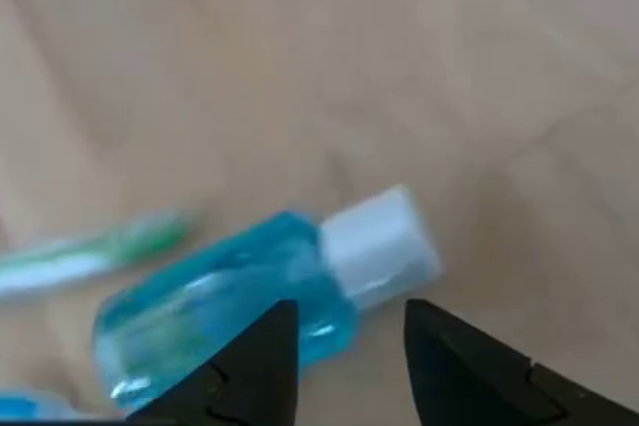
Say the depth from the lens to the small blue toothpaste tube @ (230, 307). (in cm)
It's roughly 11.8 cm from the lens.

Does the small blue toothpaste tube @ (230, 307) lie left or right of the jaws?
Left.

